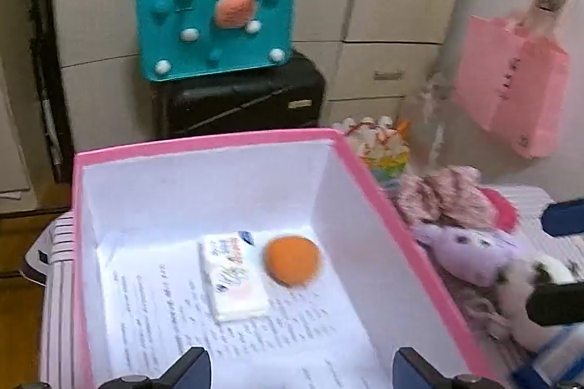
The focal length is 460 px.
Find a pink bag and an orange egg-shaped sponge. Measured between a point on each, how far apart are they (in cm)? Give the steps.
Pink bag: at (512, 76), depth ≈ 91.3 cm
Orange egg-shaped sponge: at (290, 256), depth ≈ 36.2 cm
Difference in the image plane ≈ 63.8 cm
Depth difference = 91.3 - 36.2 = 55.1 cm
Distance = √(difference in the image plane² + depth difference²) = √(63.8² + 55.1²) = 84.3 cm
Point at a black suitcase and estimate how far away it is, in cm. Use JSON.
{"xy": [283, 95], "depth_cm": 88.2}
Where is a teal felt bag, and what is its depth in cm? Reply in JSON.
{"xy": [207, 18], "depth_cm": 72.5}
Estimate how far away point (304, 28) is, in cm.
101.4
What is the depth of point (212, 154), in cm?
32.7
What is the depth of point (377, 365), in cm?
33.4
